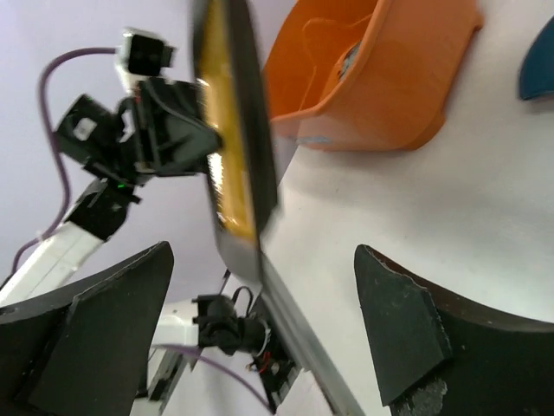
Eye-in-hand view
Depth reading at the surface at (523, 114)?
14.0 in
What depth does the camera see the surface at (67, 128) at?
14.2 in
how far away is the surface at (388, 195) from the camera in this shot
19.5 in
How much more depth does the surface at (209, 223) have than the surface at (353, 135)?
15.5 in
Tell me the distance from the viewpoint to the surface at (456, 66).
17.2 in
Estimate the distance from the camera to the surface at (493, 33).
16.8 in
